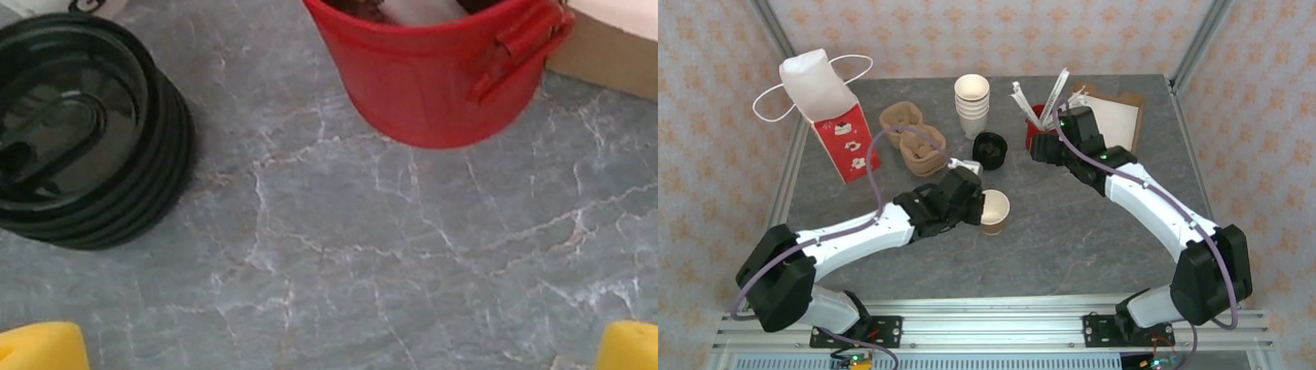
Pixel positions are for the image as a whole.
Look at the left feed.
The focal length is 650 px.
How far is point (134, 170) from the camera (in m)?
0.245
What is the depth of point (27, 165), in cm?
25.7
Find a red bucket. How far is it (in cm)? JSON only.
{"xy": [423, 32], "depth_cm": 17.8}
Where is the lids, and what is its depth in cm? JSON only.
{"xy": [59, 131], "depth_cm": 26.7}
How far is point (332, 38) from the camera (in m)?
0.214
